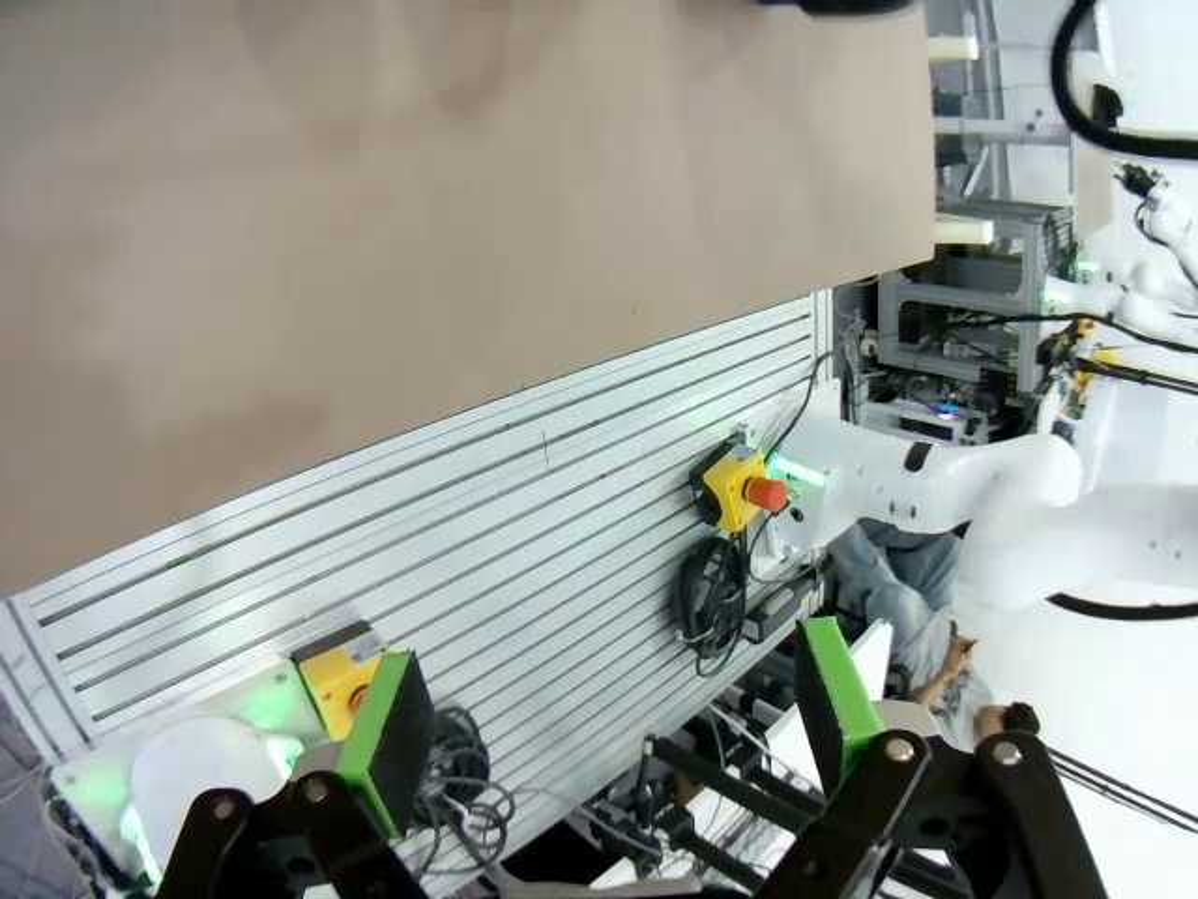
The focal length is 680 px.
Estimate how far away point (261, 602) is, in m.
0.485
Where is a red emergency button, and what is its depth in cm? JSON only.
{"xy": [768, 495], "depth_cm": 75.8}
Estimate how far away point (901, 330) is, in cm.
247.4
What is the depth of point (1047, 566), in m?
0.626
